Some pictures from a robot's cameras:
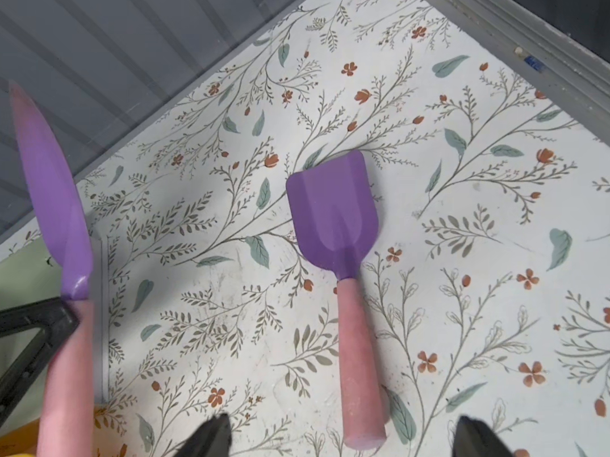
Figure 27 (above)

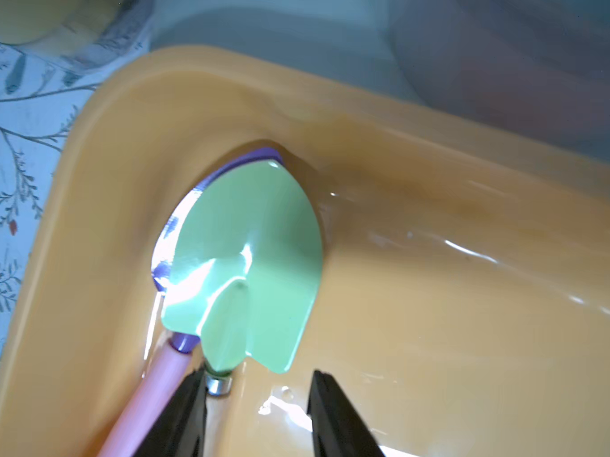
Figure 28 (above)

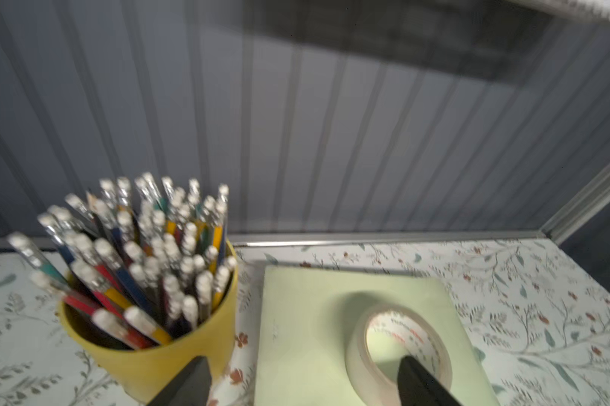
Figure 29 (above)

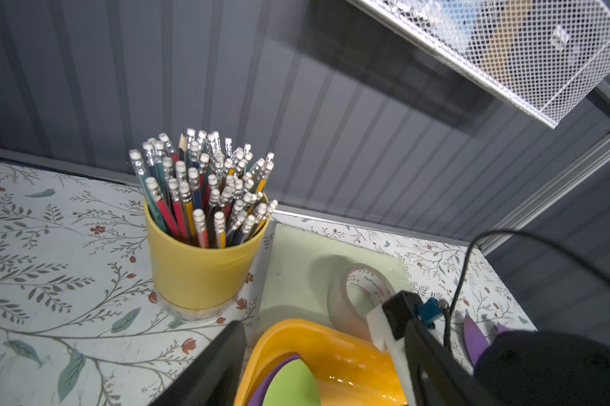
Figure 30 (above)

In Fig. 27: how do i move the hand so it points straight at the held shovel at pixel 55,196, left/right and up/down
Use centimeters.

left: 15.6, then up: 0.9

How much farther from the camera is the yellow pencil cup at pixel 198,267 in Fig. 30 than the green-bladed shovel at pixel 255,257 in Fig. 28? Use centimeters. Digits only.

5.8

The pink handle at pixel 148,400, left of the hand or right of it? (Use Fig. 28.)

left

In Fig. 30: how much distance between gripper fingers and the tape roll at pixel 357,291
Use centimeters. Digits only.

29.8

